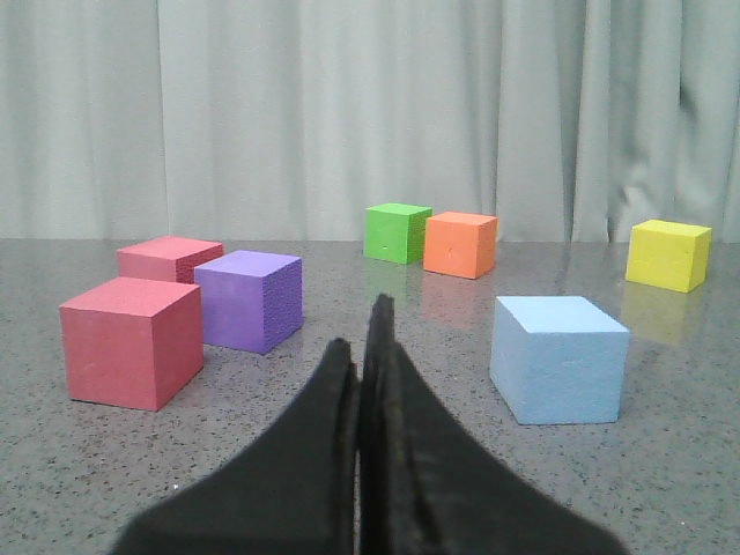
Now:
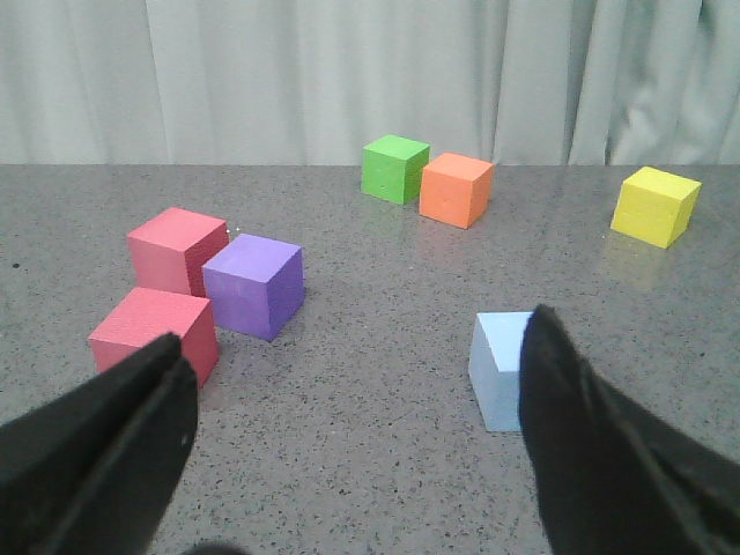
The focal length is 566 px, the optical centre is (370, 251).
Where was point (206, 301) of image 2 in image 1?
[194, 286]
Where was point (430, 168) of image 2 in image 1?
[433, 218]
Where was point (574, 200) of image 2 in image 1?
[583, 262]
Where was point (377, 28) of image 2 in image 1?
[378, 106]
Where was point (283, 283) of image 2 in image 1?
[281, 290]
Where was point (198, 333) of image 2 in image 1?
[183, 317]
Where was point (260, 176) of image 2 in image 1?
[260, 247]
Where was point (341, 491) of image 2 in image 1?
hidden
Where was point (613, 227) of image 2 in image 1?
[628, 278]
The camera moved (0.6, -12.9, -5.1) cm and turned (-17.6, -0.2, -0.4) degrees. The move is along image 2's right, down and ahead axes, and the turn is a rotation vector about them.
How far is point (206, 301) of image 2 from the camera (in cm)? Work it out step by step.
In image 1: (194, 286)
Lens distortion: small
With the camera's turn undone = (194, 286) rotated by (17.6, 0.2, 0.4) degrees = (191, 108)
Shift in y = 108 − 301 = -193 px
Pixels from centre = 108 − 251 = -143 px
Depth = (focal length × move down − pixels from centre × move ahead) ÷ shift = (566 × (-12.9) − (-143) × (-5.1)) ÷ (-193) = (-7301.4 − 729.3) ÷ (-193) = -8030.7 ÷ (-193) = 41.6 cm
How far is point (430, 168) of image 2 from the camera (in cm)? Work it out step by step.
In image 1: (433, 218)
Lens distortion: small
With the camera's turn undone = (433, 218) rotated by (17.6, 0.2, 0.4) degrees = (440, 35)
Shift in y = 35 − 168 = -133 px
Pixels from centre = 35 − 251 = -216 px
Depth = (focal length × move down − pixels from centre × move ahead) ÷ shift = (566 × (-12.9) − (-216) × (-5.1)) ÷ (-133) = (-7301.4 − 1101.6) ÷ (-133) = -8403 ÷ (-133) = 63.2 cm
